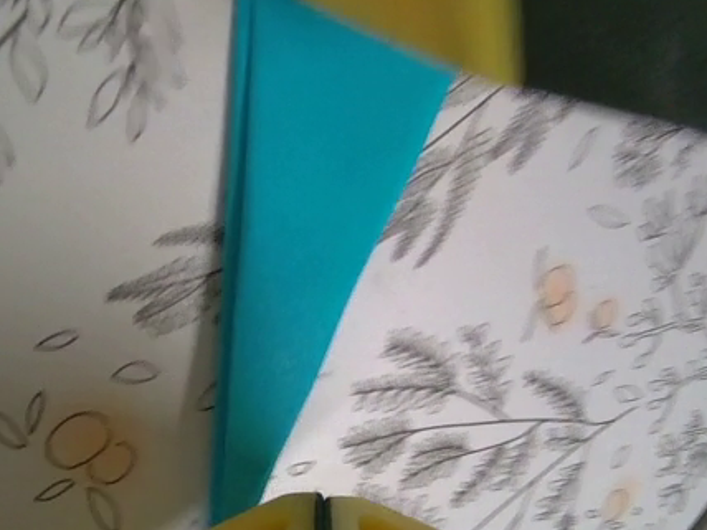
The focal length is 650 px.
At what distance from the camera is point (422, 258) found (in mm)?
119

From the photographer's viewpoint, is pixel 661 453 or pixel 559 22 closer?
pixel 559 22

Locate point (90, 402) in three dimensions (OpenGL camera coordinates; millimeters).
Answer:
(-37, -19, -87)

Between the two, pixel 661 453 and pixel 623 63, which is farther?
pixel 661 453

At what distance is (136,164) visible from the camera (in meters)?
0.087

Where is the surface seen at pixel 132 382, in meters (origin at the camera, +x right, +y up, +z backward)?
(-0.032, -0.017, -0.091)

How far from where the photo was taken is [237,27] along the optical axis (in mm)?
91

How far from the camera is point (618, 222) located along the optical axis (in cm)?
15.2

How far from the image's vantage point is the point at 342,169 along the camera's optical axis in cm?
10.4

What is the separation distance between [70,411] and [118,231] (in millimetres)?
26

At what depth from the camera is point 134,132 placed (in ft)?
0.282

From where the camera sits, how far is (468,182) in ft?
0.403

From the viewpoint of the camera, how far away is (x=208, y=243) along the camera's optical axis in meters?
0.095

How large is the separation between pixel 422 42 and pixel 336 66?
2.7 centimetres

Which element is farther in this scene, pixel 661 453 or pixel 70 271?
pixel 661 453

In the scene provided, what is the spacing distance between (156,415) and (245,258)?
0.089ft

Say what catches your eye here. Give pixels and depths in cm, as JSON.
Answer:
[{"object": "paper", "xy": [291, 228], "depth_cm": 10.0}]

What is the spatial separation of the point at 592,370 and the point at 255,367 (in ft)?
0.300
